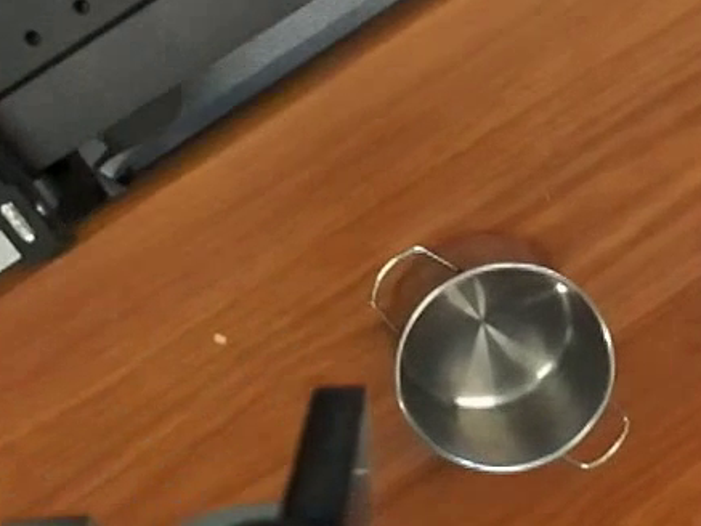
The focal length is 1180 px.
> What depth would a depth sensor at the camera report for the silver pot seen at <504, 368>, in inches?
The depth at the silver pot seen at <504, 368> is 22.4 in.
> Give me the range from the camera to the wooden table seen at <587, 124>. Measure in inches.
Measured from the camera, the wooden table seen at <587, 124> is 21.7 in away.
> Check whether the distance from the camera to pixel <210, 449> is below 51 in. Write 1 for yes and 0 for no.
1
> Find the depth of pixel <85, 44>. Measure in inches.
Looking through the camera, pixel <85, 44> is about 21.7 in away.
